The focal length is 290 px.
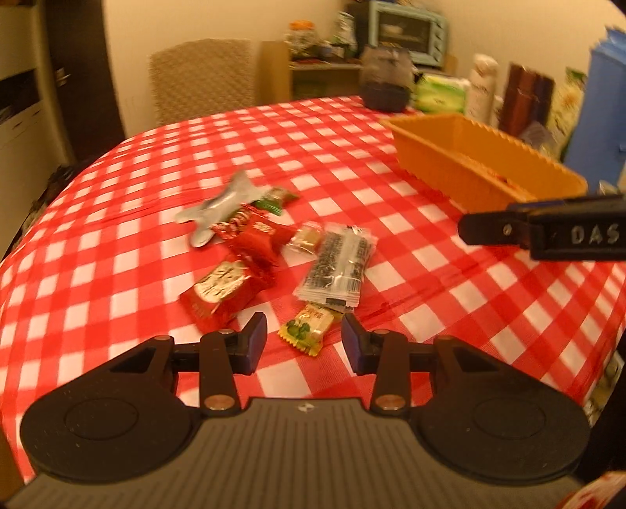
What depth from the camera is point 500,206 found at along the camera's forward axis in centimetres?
25.4

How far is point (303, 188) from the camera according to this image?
34.2cm

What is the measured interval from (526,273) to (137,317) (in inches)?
14.31

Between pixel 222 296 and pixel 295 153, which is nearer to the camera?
pixel 222 296

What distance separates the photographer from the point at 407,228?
28.7 centimetres

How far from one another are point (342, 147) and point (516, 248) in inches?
11.49

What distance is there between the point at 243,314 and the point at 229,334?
0.379 ft

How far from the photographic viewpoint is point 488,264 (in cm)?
24.4

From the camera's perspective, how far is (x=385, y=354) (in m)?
0.083

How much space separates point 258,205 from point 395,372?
26.2 cm

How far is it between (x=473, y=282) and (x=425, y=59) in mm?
1412

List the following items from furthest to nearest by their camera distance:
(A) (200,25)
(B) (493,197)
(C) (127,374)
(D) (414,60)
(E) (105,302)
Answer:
(D) (414,60) > (A) (200,25) > (B) (493,197) > (E) (105,302) > (C) (127,374)

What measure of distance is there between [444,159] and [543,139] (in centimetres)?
30.0

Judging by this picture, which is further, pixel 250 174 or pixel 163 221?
pixel 250 174

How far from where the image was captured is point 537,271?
232 mm

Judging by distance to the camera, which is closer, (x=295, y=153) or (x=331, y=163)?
(x=331, y=163)

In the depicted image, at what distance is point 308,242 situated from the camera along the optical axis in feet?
0.838

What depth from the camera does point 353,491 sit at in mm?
35

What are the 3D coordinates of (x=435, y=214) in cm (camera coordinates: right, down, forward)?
(14.7, -3.7, 30.5)

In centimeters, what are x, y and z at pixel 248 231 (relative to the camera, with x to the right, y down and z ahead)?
(-4.7, -1.4, 24.2)

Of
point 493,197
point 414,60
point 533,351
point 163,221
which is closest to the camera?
point 533,351

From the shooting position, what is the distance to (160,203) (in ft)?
1.070

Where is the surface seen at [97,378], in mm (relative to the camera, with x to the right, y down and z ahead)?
(-56, 36, 58)
